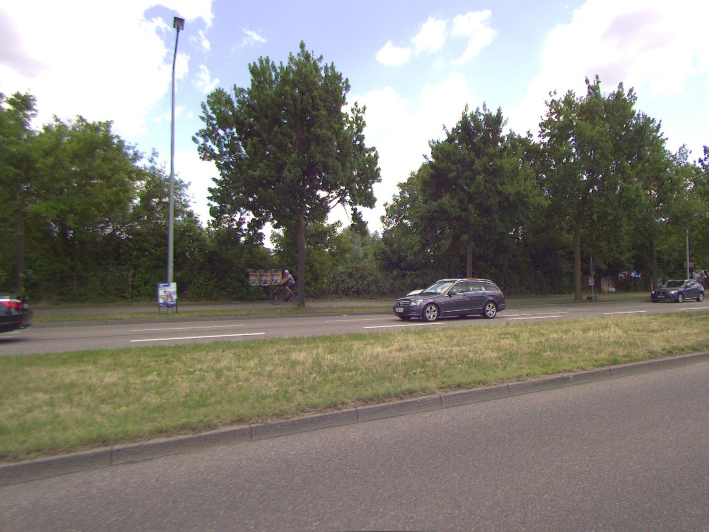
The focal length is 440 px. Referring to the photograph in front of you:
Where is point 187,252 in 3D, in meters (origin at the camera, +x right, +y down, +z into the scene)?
(-8.55, -0.67, 23.05)

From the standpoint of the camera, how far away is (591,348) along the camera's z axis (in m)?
6.81

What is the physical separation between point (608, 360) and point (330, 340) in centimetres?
444

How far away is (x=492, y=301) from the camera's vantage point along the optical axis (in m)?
16.1

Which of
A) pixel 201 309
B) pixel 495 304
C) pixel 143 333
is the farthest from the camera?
pixel 201 309

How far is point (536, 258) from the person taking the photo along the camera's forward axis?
4185 cm

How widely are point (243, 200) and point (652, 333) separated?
16.3 m

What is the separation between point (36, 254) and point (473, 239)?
919 inches

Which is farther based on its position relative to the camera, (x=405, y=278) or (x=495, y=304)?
(x=405, y=278)

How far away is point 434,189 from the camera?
81.3 feet

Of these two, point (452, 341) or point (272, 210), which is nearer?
point (452, 341)

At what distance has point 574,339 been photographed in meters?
7.57

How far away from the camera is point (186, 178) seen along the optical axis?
24284 millimetres

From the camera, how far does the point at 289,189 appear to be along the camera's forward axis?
22208 mm

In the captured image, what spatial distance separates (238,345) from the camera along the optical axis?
742 cm

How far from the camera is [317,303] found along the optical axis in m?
22.7

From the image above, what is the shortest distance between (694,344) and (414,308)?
8969mm

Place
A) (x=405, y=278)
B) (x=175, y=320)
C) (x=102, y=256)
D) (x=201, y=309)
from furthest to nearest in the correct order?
(x=405, y=278), (x=102, y=256), (x=201, y=309), (x=175, y=320)

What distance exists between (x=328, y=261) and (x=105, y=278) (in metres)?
11.4

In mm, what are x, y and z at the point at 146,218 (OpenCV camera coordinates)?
(-10043, -2207, 21971)

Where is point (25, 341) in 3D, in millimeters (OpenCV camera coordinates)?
(-7174, 1593, 10049)

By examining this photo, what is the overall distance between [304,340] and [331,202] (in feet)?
47.1

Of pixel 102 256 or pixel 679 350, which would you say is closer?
pixel 679 350
